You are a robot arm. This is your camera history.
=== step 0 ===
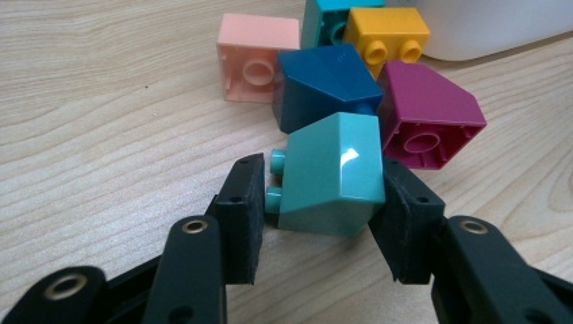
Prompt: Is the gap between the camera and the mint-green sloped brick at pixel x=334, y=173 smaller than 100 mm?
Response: yep

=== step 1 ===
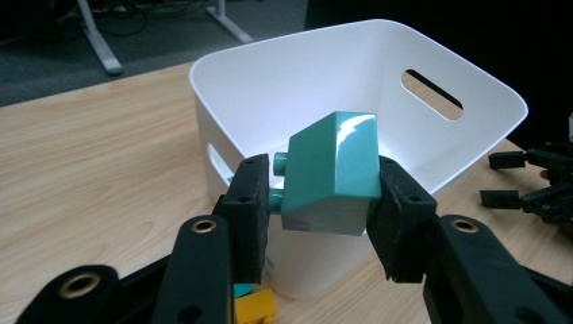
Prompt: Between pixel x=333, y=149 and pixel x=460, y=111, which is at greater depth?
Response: pixel x=460, y=111

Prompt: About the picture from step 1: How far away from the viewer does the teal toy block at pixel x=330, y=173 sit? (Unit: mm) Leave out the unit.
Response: 89

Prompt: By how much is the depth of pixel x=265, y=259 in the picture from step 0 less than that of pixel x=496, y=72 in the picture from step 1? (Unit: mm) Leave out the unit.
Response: 700

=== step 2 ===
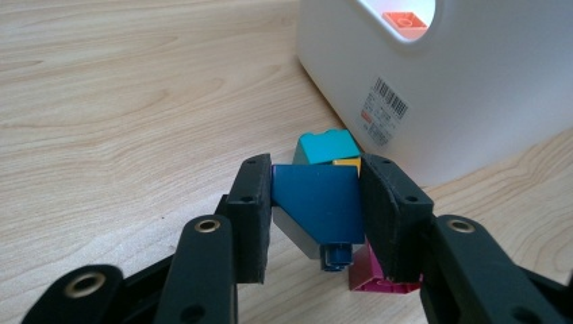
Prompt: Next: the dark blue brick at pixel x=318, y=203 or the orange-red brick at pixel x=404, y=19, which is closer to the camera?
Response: dark blue brick

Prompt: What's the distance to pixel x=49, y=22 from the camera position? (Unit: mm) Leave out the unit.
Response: 237

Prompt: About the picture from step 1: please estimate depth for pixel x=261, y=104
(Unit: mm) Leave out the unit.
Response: 300

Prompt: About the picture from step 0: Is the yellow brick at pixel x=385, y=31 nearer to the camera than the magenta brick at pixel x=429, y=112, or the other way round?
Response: magenta brick

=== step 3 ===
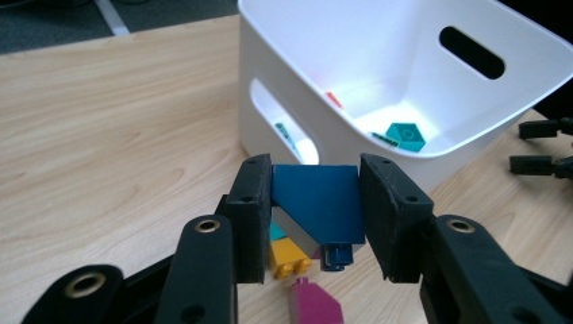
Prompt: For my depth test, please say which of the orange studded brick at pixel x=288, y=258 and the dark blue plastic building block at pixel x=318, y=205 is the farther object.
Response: orange studded brick

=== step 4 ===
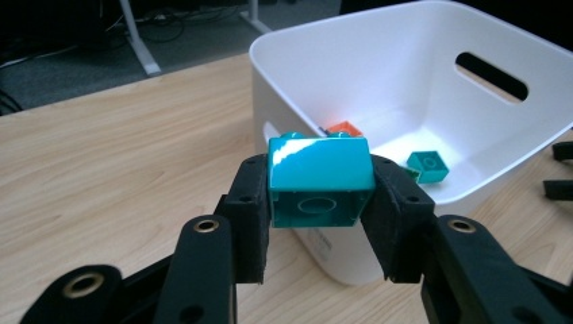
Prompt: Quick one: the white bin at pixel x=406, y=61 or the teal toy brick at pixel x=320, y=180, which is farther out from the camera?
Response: white bin

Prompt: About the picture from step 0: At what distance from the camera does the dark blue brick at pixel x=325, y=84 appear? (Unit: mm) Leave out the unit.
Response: 103

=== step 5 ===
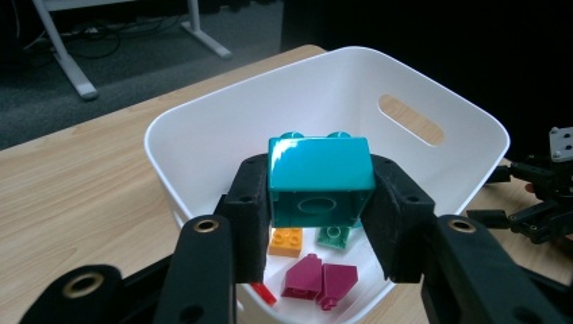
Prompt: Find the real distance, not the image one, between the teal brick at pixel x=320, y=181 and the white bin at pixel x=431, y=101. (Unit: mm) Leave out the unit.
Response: 253

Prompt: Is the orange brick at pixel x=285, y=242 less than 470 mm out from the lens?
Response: yep

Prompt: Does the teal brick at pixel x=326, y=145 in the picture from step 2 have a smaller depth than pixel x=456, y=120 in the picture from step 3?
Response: yep

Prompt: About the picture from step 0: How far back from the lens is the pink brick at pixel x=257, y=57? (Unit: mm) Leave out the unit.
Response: 114

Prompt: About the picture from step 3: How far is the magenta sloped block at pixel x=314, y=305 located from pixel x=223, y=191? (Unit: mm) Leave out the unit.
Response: 131

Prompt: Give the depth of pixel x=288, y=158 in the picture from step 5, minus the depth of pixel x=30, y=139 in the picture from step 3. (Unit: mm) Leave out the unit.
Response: -180

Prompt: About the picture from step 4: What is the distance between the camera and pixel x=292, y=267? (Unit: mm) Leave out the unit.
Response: 262

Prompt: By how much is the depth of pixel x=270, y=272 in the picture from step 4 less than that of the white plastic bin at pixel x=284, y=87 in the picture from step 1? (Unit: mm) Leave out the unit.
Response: 47

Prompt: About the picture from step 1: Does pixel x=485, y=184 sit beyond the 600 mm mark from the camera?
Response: nope

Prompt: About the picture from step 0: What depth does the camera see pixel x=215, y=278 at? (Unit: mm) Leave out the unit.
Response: 54

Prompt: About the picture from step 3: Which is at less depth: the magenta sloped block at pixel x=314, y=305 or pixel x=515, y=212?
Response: magenta sloped block at pixel x=314, y=305

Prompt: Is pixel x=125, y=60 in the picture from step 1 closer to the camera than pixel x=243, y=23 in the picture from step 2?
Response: nope

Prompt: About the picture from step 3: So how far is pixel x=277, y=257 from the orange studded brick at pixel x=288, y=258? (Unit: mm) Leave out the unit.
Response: 8

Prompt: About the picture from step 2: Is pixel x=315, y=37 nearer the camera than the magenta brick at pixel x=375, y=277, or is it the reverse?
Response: magenta brick at pixel x=375, y=277

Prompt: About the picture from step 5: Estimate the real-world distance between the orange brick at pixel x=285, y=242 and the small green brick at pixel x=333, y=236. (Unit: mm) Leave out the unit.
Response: 51

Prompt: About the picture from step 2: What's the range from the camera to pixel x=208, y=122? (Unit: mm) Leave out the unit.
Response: 204

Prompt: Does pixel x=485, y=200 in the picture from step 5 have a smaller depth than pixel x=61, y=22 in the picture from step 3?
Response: yep

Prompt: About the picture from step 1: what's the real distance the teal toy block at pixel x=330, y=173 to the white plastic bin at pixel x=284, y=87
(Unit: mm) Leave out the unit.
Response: 231

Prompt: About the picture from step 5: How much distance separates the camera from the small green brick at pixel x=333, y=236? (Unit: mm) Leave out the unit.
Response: 302

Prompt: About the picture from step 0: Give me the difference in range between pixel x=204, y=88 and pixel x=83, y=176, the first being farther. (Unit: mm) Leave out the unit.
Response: 28

